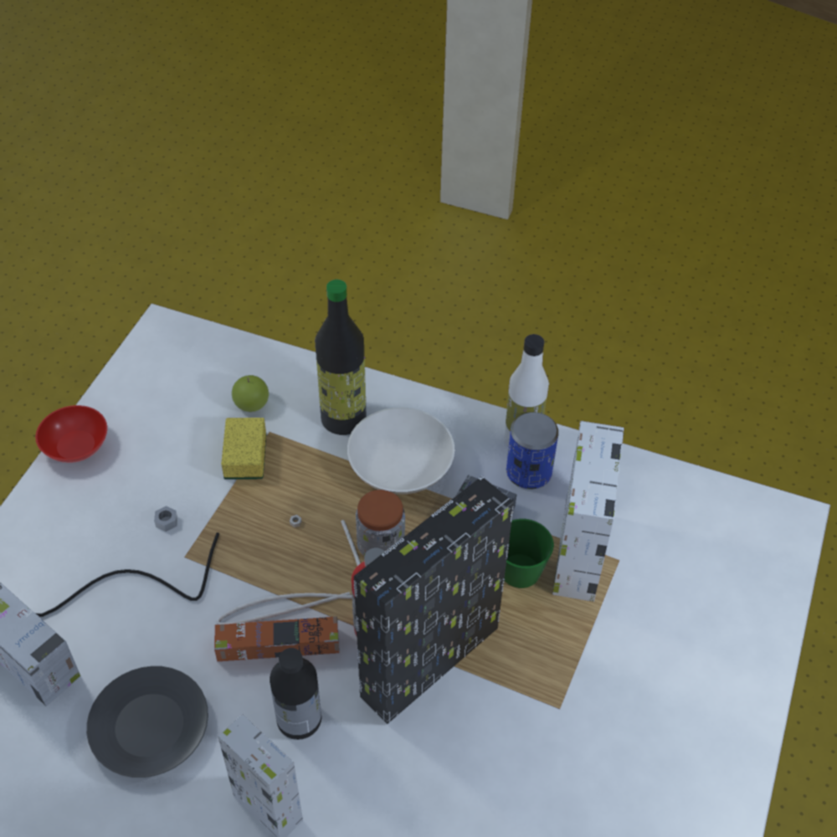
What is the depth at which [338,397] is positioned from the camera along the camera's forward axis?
1.904 m

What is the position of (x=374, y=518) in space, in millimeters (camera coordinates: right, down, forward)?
(-64, 146, 1755)

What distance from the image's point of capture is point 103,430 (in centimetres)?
194.7

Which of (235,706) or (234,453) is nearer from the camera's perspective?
(235,706)

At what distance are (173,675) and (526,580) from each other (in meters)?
0.520

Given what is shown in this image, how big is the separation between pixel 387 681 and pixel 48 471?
0.708 metres

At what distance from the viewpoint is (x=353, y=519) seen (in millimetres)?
1869

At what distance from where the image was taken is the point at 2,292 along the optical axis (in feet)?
9.990

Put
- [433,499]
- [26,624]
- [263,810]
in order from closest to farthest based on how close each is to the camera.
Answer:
[263,810] < [26,624] < [433,499]

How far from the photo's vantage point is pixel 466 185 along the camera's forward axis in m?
3.208

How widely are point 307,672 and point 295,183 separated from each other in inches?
80.34

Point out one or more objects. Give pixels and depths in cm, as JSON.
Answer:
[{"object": "box", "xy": [588, 510], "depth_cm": 162.4}]

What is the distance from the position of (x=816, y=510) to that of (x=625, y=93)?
205.6 centimetres

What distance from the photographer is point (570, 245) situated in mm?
3184

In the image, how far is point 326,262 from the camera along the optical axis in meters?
3.131

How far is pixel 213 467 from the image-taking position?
1932mm

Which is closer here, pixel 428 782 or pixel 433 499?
pixel 428 782

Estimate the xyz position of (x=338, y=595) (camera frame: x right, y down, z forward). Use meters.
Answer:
(-0.118, 0.260, 1.775)
